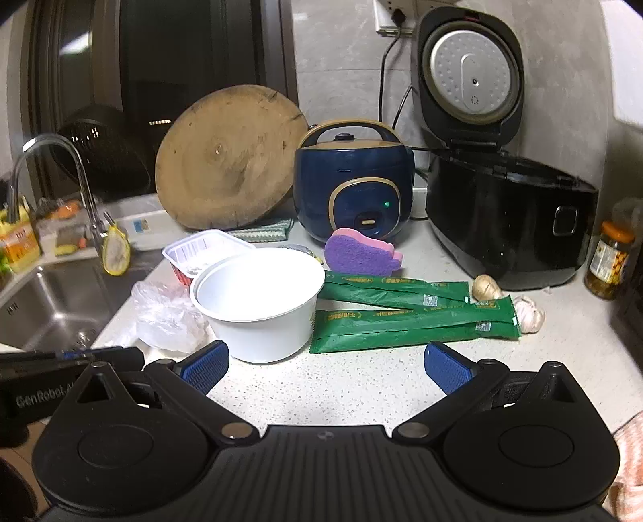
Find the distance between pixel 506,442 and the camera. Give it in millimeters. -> I'd estimate 46 mm.
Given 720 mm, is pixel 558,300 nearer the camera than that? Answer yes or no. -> yes
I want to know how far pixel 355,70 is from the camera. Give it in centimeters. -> Roughly 54.8 cm from the viewpoint.
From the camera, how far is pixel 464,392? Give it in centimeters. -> The depth is 7.0 cm.
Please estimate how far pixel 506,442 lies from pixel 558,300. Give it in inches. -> About 17.2 in, straight-line.
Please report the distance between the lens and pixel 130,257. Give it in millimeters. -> 648 mm, roughly.
